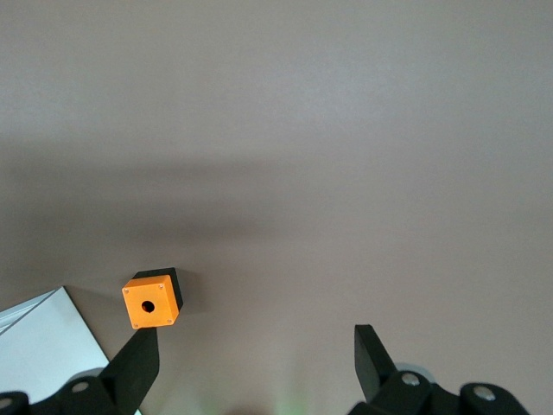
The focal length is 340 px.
[request] Tell me by how much the spot at pixel (509, 335) is farther from the camera than the spot at pixel (403, 160). Measure in cm.
[reply] roughly 8.4 centimetres
[request] Could you estimate how far the spot at pixel (221, 65) is from the camera (cm)?
[reply] roughly 51.7 centimetres
[request] How far off is the orange box at (151, 301) from whoever took this picture (cm)?
[reply] roughly 55.1 centimetres
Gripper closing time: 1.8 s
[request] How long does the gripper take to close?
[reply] The gripper takes 1.8 s to close.
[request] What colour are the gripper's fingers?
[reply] Black
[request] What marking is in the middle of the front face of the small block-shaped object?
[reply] A dark round spot or hole
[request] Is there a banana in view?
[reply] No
